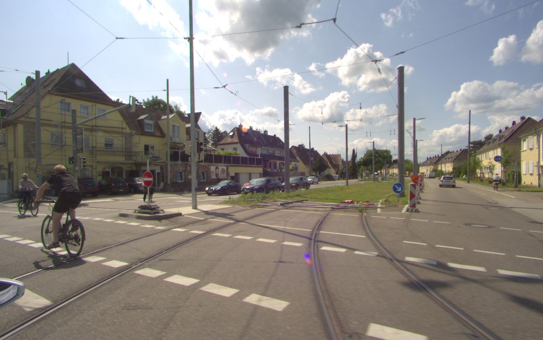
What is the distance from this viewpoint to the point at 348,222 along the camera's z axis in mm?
9465

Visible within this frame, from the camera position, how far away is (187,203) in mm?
16859

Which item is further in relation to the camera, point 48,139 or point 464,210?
point 48,139

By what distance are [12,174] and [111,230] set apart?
25155mm

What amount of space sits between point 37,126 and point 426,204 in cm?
3090

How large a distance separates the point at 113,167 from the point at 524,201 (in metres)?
38.3

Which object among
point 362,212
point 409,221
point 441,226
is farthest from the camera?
point 362,212

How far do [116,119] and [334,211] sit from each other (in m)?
27.2

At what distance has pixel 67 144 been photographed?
1008 inches

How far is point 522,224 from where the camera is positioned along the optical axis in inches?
381

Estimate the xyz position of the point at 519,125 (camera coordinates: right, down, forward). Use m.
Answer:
(43.45, -7.54, 48.97)

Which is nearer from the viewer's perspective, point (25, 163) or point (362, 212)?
point (362, 212)

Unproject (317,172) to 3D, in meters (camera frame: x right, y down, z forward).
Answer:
(13.08, 0.69, 79.85)

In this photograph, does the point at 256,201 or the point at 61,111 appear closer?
the point at 256,201

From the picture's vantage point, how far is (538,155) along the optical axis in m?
31.6

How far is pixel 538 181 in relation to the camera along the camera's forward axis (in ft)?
103

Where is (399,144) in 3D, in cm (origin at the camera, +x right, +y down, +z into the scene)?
(872, -165, 1909)

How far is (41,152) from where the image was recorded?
24.3 m

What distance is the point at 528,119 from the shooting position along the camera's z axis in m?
45.9

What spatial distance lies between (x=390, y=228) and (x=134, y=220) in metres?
8.40

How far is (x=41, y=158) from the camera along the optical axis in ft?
67.2

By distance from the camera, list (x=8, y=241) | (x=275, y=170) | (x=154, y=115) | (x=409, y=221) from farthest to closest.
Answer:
(x=275, y=170) > (x=154, y=115) > (x=409, y=221) > (x=8, y=241)

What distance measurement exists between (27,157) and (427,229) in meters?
29.9
